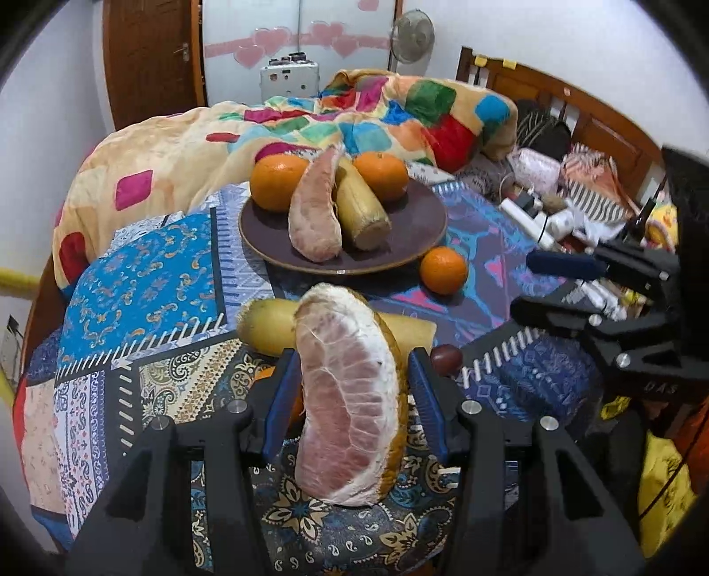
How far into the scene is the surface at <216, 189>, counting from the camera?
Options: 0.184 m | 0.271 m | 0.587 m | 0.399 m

0.399 m

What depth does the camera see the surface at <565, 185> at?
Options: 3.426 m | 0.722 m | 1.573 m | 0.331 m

0.722 m

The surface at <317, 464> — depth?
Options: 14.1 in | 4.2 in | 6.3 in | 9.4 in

4.2 in

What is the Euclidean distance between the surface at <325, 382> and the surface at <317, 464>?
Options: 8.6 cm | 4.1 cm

4.1 cm

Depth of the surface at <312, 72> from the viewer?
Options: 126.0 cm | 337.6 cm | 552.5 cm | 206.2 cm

126.0 cm

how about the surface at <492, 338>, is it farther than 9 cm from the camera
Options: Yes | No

Yes

